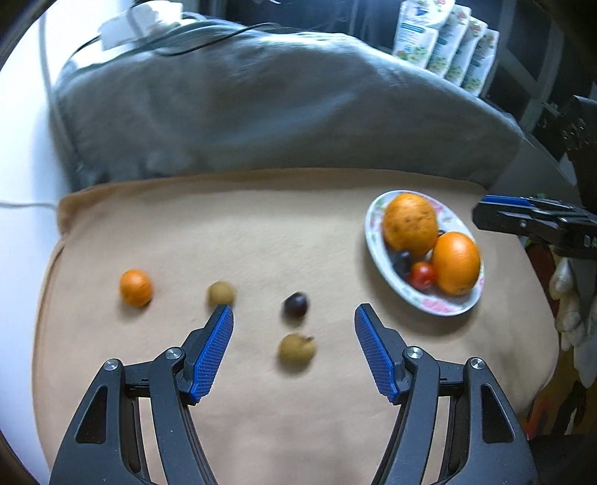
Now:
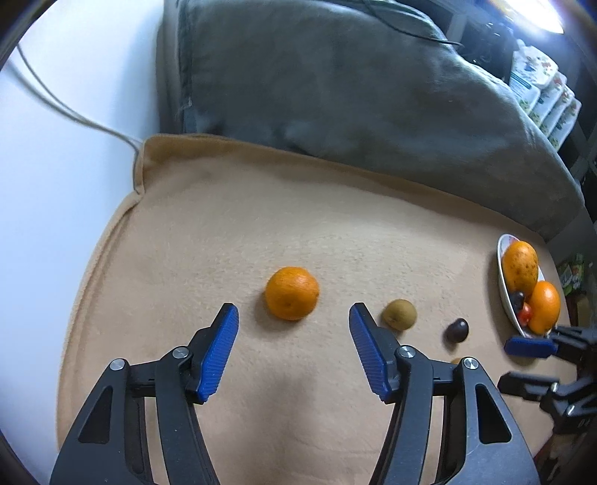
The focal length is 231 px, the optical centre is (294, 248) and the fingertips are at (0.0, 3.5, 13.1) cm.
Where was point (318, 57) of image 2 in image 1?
[143, 102]
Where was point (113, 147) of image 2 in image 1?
[37, 215]
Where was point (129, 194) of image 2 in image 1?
[58, 241]
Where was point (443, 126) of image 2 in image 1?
[263, 110]
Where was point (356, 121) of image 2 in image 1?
[183, 139]
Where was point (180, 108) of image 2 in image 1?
[76, 170]
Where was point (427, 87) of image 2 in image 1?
[226, 85]
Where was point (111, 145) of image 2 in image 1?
[35, 214]
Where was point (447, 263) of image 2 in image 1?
[298, 238]
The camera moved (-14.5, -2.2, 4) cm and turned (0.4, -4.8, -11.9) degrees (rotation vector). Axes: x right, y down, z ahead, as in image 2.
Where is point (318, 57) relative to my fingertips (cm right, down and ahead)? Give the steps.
Same point in image 1: (143, 102)
Lens distortion: too large to triangulate
Depth ≈ 15.9 cm
Right of the camera ≈ 2.3 cm
Down from the camera ≈ -17.8 cm
From the fingertips = (right, down, depth) - fingertips = (2.3, -17.8, 15.9) - (0.0, 3.5, 13.1) = (2.3, -21.3, 2.8) cm
Between the fingers? no
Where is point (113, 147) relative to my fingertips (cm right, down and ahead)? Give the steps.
Same point in image 1: (37, 215)
Lens distortion: too large to triangulate
Depth ≈ 14.2 cm
Right of the camera ≈ -16.0 cm
Down from the camera ≈ -8.9 cm
From the fingertips = (right, down, depth) - fingertips = (-16.0, -8.9, 14.2) - (0.0, 3.5, 13.1) = (-16.0, -12.4, 1.1) cm
Between the fingers? no
